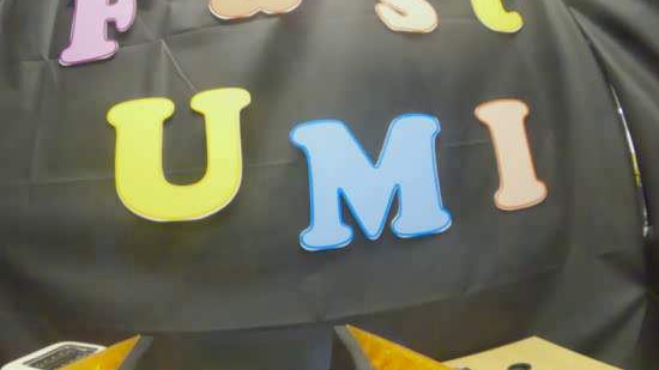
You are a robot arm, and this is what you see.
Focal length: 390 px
How far is point (110, 121) away from point (433, 337)?
[a] 101.3 cm [b] 69.6 cm
Answer: [a] 101.3 cm
I want to know how far point (433, 337) is from the camera.
[a] 8.7 cm [b] 18.7 cm [c] 87.1 cm [d] 40.3 cm
Answer: [c] 87.1 cm
How far is point (346, 254) from where the picture was taken?
[a] 87.6 cm [b] 133.5 cm
Answer: [a] 87.6 cm
Say the depth of point (260, 213).
[a] 387.8 cm [b] 85.8 cm [c] 182.4 cm
Answer: [b] 85.8 cm
Find the distance between point (273, 242) and the camera.
[a] 85.3 cm [b] 52.5 cm
Answer: [a] 85.3 cm
Depth to point (84, 167), please.
[a] 29.2 cm [b] 48.0 cm [c] 78.9 cm
Answer: [c] 78.9 cm
